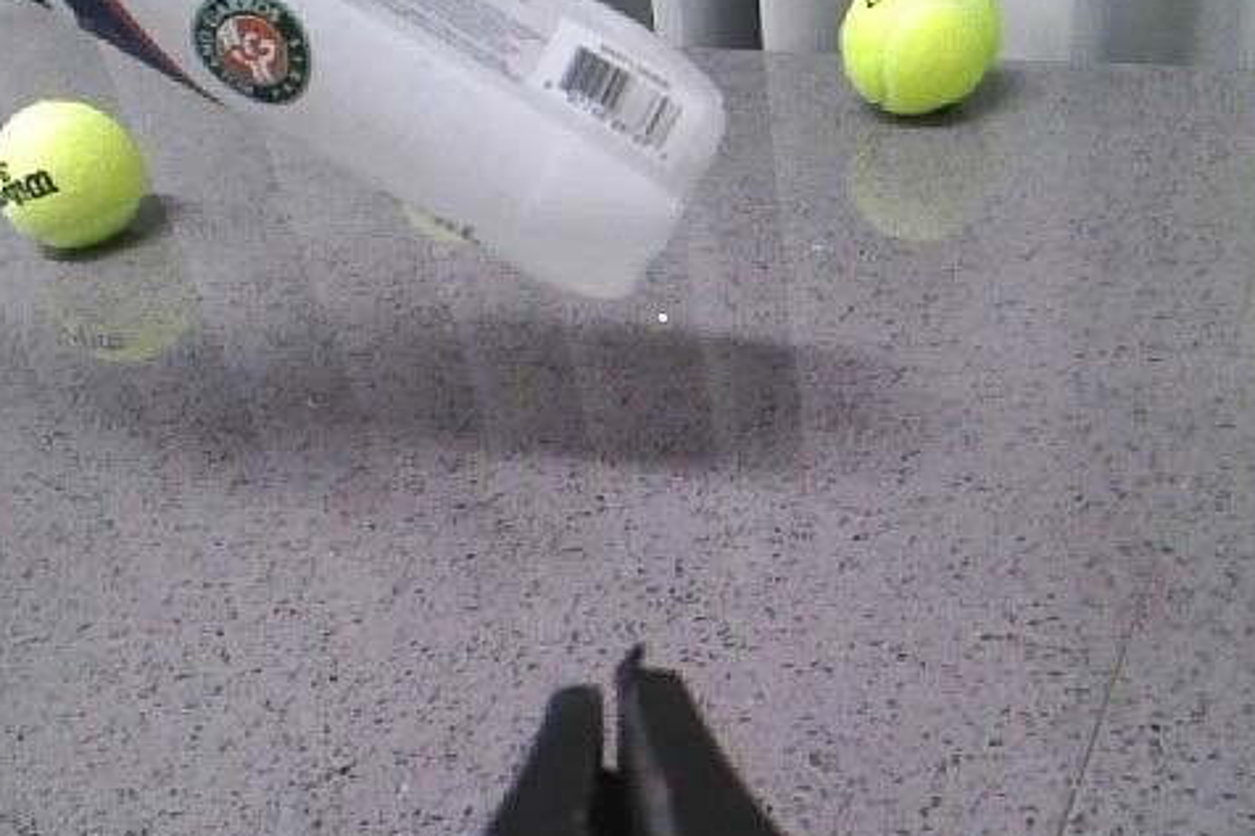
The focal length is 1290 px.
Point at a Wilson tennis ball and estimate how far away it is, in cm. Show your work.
Location: (67, 172)
Opposite edges: (35, 237), (97, 112)
Apparent span = sqrt((97 - 35)**2 + (237 - 112)**2) = 140 px
Real span ~ 6.4 cm
Depth = focal length * real span / apparent span = 1290 * 6.4 / 140 = 59.0 cm
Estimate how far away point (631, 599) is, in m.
0.353
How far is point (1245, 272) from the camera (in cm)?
43.4
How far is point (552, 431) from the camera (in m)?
0.427
